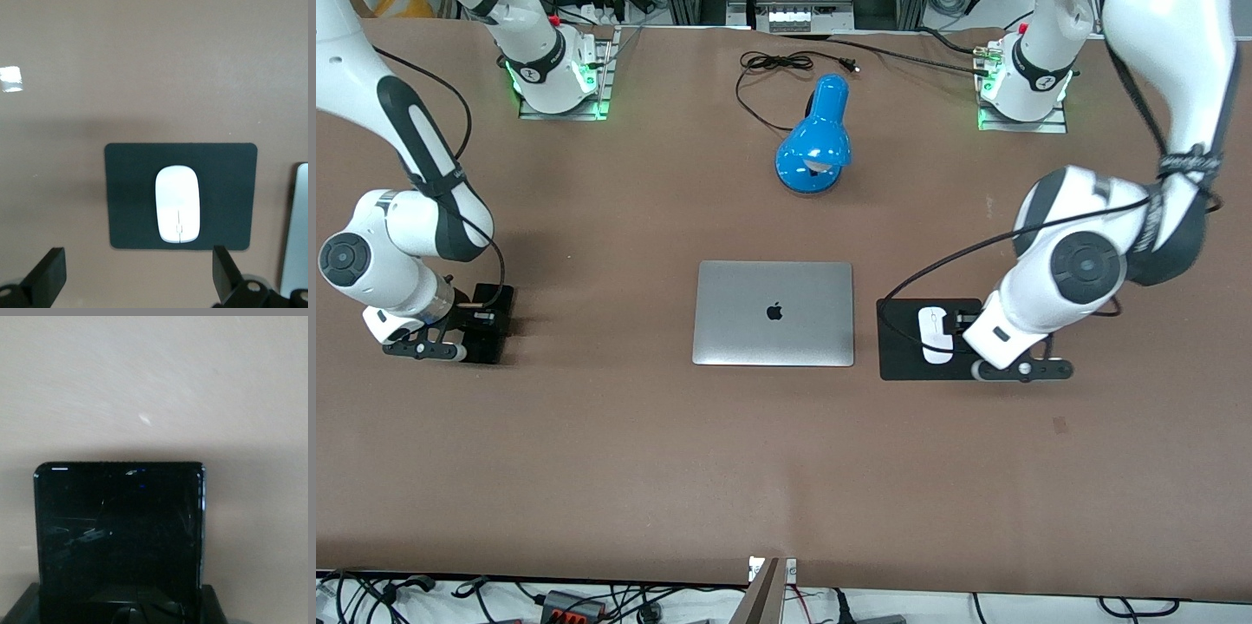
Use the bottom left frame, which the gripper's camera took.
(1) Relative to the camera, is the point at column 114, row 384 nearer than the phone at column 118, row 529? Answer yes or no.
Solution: No.
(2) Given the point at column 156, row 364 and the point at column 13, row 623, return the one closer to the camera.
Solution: The point at column 13, row 623.
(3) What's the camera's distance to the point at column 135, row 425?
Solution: Approximately 0.160 m.
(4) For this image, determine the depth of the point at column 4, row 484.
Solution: Approximately 0.162 m.
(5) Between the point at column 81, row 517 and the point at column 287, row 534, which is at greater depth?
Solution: The point at column 287, row 534.
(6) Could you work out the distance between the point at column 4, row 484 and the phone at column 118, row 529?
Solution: Approximately 0.072 m.
